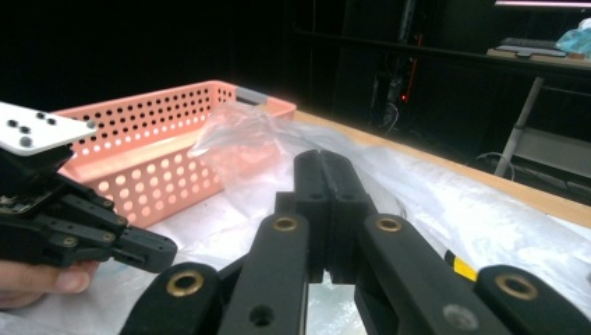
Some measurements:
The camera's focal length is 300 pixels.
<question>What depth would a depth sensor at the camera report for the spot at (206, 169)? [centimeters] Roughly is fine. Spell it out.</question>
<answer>Thirty-five centimetres.</answer>
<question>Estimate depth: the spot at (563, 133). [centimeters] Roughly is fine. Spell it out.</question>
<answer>One hundred twenty-six centimetres.</answer>
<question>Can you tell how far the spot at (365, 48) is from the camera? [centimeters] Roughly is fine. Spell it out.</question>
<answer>One hundred twenty-two centimetres.</answer>
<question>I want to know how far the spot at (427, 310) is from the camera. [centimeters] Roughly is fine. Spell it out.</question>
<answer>Five centimetres.</answer>
